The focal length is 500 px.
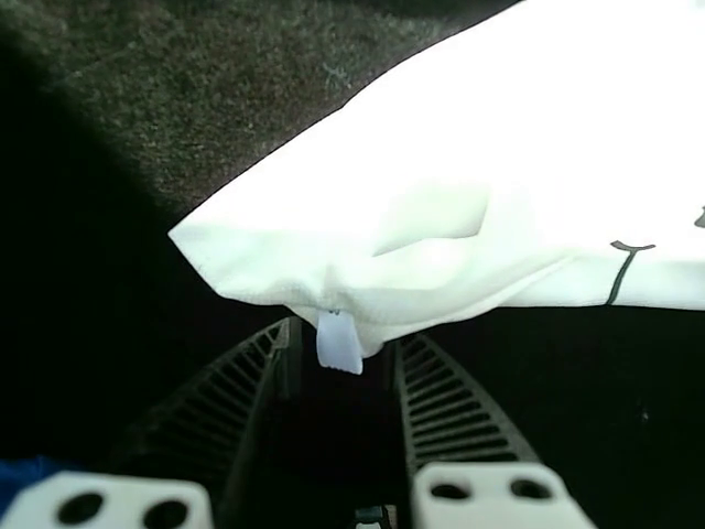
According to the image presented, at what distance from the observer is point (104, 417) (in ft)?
0.61

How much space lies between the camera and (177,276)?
159 mm

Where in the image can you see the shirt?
[496, 165]

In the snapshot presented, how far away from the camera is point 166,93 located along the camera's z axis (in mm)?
136

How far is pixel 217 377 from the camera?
10.5 cm

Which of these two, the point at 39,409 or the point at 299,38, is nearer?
the point at 299,38

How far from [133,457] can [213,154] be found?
0.285ft

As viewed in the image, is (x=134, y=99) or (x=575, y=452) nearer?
(x=134, y=99)

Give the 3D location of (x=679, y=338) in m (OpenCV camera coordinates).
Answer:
(0.111, 0.027, 0.165)

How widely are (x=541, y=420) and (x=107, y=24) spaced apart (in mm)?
184

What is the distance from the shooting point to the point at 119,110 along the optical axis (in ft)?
0.45

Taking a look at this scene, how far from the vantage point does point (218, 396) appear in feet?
0.33

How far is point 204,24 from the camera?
0.13 metres

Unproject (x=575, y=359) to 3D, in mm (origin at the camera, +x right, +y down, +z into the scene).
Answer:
(79, 34, 168)

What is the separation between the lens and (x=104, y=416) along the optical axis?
185 mm

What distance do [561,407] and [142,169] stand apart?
15.9 cm

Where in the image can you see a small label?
[339, 345]

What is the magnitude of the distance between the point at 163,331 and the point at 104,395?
0.04 m
